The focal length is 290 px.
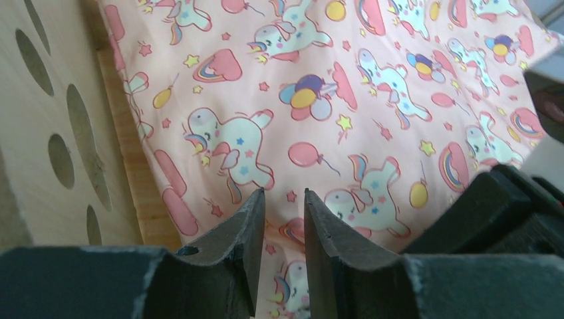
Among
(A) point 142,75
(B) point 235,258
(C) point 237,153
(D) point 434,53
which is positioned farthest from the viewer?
(D) point 434,53

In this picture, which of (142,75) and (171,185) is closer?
(171,185)

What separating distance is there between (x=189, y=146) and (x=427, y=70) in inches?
7.69

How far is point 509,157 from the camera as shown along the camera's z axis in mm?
225

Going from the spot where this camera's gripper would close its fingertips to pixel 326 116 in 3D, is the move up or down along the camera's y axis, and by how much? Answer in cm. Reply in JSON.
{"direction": "up", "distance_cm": 4.6}

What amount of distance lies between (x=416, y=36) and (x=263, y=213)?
21.1 centimetres

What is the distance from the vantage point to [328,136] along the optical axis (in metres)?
0.174

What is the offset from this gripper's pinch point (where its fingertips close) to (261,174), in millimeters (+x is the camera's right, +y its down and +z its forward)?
(-13, -10, 18)

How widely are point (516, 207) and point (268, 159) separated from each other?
0.118 m

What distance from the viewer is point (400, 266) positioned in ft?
0.117

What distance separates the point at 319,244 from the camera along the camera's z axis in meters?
0.083

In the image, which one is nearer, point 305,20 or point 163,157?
point 163,157

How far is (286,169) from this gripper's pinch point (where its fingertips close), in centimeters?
2.3

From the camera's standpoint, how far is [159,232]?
265mm

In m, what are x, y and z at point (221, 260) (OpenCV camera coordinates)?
(-0.014, 0.021, 0.062)

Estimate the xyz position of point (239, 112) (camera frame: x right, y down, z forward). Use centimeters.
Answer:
(-2.9, -3.1, 17.8)

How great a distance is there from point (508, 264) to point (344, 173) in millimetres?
136

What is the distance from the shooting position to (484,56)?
0.285 meters

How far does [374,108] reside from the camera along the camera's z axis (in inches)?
7.51

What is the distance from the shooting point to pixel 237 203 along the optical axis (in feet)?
0.544

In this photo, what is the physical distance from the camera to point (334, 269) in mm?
60

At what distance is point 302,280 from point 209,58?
15.4 centimetres

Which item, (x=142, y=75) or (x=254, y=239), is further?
(x=142, y=75)

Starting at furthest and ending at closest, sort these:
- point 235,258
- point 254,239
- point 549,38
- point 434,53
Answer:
point 549,38 > point 434,53 > point 254,239 > point 235,258

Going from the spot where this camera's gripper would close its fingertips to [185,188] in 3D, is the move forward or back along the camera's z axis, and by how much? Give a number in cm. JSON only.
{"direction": "forward", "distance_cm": 2.3}

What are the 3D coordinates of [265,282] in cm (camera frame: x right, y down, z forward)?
(-1.2, 6.5, 15.4)

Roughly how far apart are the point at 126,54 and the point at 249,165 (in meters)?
0.125
